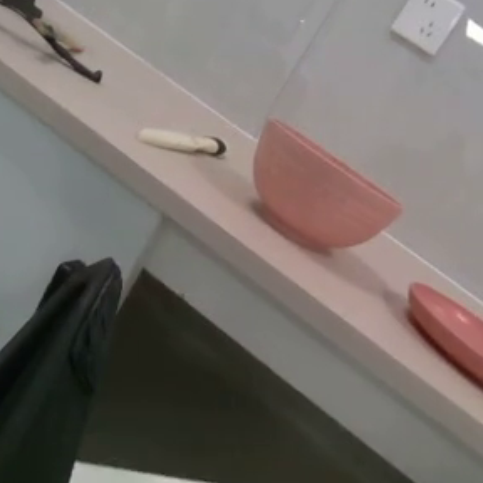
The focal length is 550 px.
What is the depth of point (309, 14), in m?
0.862
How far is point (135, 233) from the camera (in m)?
0.395
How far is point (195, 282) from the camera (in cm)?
38.3
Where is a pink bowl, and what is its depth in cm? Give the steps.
Position in the image: (326, 207)
Edge pixels: (255, 158), (369, 238)
Size in the image = sqrt((369 - 255)^2 + (238 - 158)^2) = 139 px
Physical size: about 11.5 cm
Distance from the camera = focal length * physical size / size in the image = 550 * 11.5 / 139 = 45.5 cm
